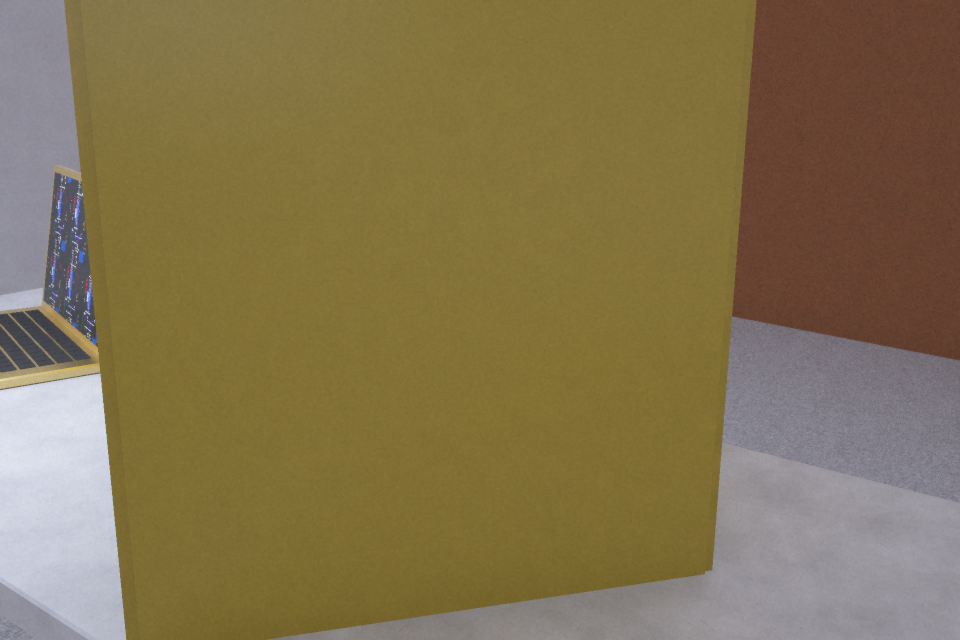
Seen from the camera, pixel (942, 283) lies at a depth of three hundred eighty-six centimetres.
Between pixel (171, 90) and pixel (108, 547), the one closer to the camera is pixel (171, 90).
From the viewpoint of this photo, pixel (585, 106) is fifty-four centimetres away.
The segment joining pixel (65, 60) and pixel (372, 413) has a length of three hundred ninety-one centimetres.
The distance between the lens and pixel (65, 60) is three hundred ninety-three centimetres.
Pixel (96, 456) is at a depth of eighty-three centimetres.
